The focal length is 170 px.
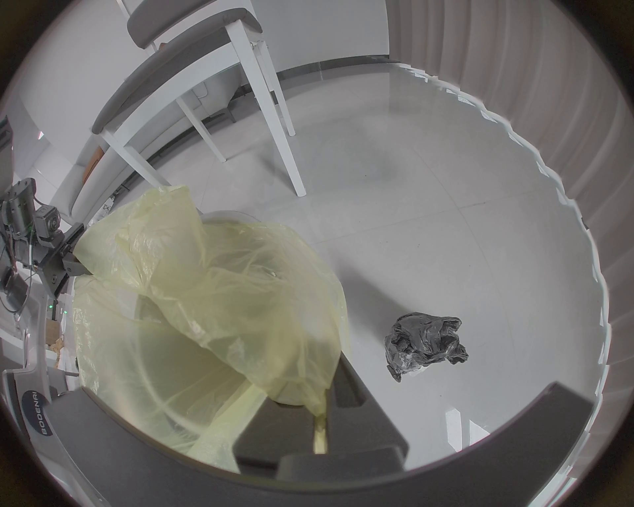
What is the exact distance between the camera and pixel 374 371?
275mm

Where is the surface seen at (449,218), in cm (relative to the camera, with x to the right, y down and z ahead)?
(33.0, -9.2, 35.5)

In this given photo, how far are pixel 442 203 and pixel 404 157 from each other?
0.199 metres

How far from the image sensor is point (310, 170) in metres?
0.507

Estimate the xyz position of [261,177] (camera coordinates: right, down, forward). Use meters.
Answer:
(-0.192, -0.270, 0.547)

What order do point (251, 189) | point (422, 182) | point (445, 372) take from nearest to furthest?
point (445, 372), point (422, 182), point (251, 189)

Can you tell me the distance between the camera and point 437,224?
35.6 centimetres

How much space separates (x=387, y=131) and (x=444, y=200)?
14.13 inches

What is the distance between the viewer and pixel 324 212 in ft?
1.418

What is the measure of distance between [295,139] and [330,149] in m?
0.178

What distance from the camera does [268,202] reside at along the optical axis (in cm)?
48.9

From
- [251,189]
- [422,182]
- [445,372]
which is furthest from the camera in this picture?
[251,189]

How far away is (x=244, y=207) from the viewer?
50.6 cm

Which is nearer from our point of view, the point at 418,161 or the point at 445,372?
the point at 445,372

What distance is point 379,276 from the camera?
0.343 m

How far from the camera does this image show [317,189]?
18.41 inches

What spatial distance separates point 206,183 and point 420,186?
803mm

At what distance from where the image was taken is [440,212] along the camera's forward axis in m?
0.367

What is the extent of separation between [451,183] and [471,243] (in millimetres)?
191

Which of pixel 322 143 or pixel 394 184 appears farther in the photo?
pixel 322 143

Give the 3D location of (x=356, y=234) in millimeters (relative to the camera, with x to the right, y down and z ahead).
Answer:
(91, -47, 390)

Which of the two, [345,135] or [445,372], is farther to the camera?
[345,135]
